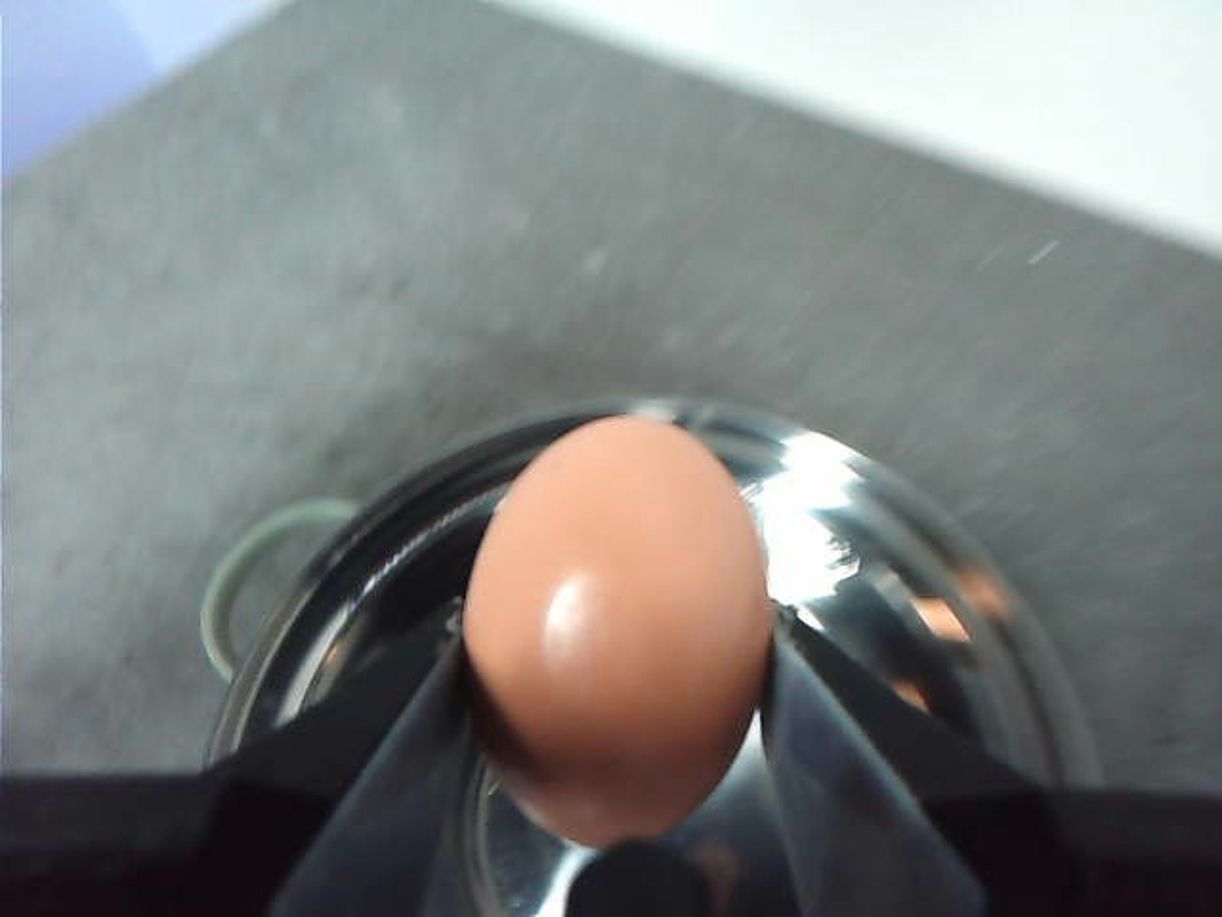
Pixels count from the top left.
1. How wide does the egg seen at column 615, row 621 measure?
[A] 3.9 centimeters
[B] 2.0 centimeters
A
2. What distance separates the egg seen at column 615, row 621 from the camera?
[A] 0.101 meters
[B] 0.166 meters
A
